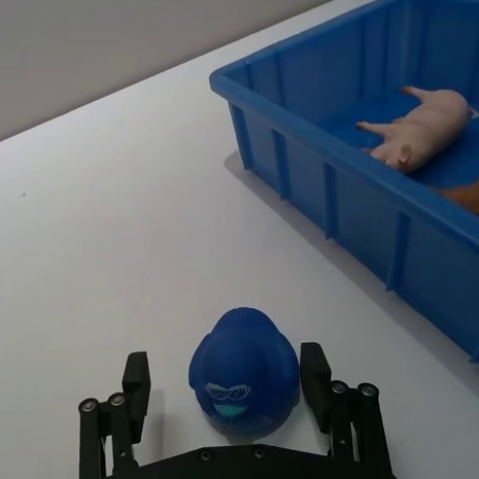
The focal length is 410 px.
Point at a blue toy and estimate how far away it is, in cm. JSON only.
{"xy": [242, 371], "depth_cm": 14.7}
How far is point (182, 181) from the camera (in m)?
0.30
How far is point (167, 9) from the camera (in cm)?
45.1
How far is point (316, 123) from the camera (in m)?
0.31
